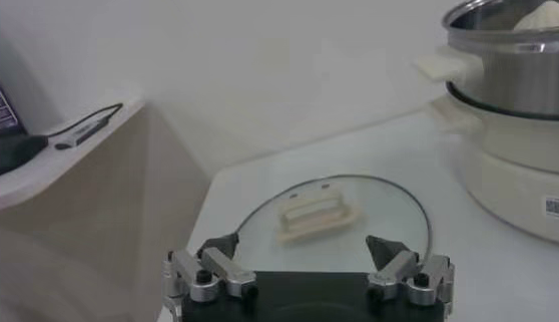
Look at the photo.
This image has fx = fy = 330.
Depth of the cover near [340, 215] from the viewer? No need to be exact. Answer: 17 in
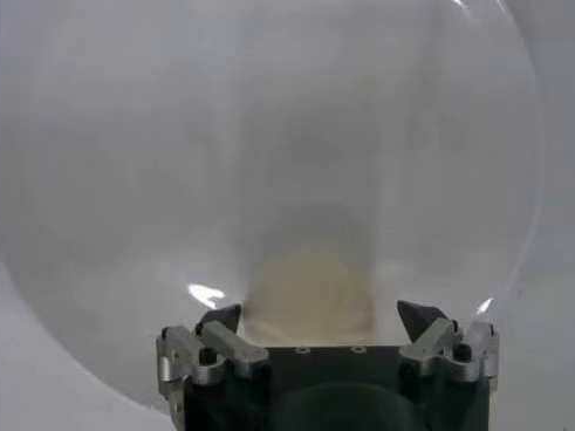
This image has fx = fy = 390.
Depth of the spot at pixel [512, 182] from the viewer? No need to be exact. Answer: 9 in
